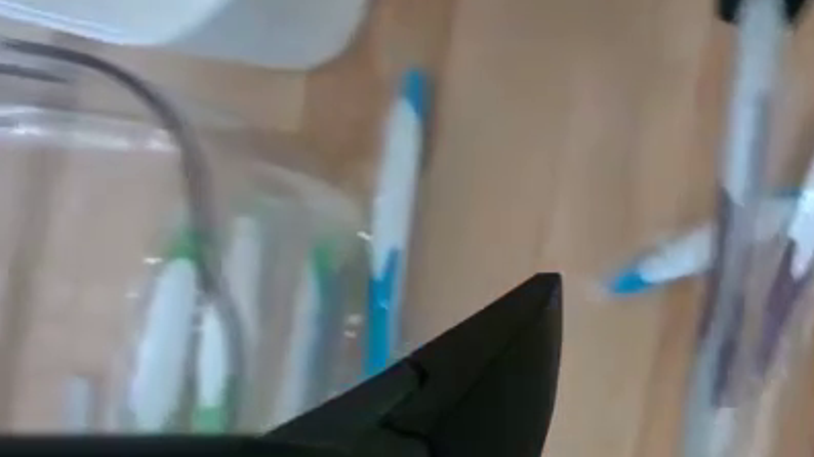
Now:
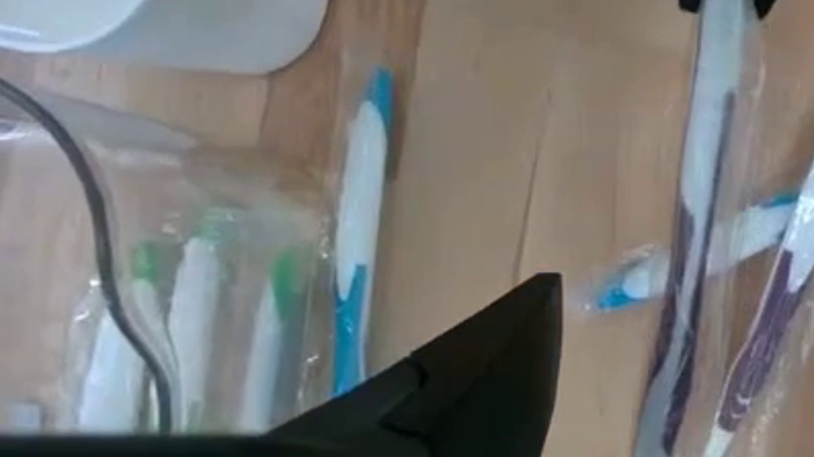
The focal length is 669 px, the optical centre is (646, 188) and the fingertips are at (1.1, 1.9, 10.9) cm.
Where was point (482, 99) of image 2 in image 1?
[509, 99]
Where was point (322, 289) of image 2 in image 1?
[359, 270]
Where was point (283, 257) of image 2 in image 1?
[323, 238]
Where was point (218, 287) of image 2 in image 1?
[262, 265]
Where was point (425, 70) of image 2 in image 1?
[455, 73]
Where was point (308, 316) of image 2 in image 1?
[346, 294]
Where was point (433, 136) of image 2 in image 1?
[463, 132]
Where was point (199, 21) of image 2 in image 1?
[253, 21]
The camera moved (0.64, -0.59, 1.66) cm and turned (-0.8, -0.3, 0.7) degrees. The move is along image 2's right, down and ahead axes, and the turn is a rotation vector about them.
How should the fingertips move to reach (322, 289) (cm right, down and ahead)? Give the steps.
In image 1: (359, 270)
Lens distortion: small
Corrected for the turn = (359, 270) rotated by (0.8, 0.3, -0.7) degrees = (365, 264)
Parallax in x = 365 - 322 = 43 px
Pixels from centre = 365 - 646 = -281 px
Depth = (focal length * move right - pixels from centre * move ahead) / parallax = (669 * 0.64 - (-281) * 1.66) / 43 = (428.16 - (-466.46)) / 43 = 894.62 / 43 = 20.8 cm
Right of the camera = (x - centre x) * depth / focal length = (322 - 646) * 20.8 / 669 = -10.1 cm
Down from the camera = (y - centre y) * depth / focal length = (289 - 188) * 20.8 / 669 = 3.1 cm
From the fingertips = (right, down, depth) - fingertips = (-10.1, 3.1, 20.8) - (1.1, 1.9, 10.9) = (-11.2, 1.2, 9.9) cm
If I closed now, would that point be between the fingertips? no
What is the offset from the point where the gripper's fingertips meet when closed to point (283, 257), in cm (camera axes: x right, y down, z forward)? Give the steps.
In image 1: (323, 238)
Lens distortion: small
Corrected for the turn = (323, 238) rotated by (0.8, 0.3, -0.7) degrees = (328, 232)
Parallax in x = 328 - 283 = 45 px
Pixels from centre = 328 - 646 = -318 px
Depth = (focal length * move right - pixels from centre * move ahead) / parallax = (669 * 0.64 - (-318) * 1.66) / 45 = (428.16 - (-527.88)) / 45 = 956.04 / 45 = 21.2 cm
Right of the camera = (x - centre x) * depth / focal length = (283 - 646) * 21.2 / 669 = -11.5 cm
Down from the camera = (y - centre y) * depth / focal length = (257 - 188) * 21.2 / 669 = 2.2 cm
From the fingertips = (right, down, depth) - fingertips = (-11.5, 2.2, 21.2) - (1.1, 1.9, 10.9) = (-12.6, 0.3, 10.3) cm
If I closed now, would that point be between the fingertips? no
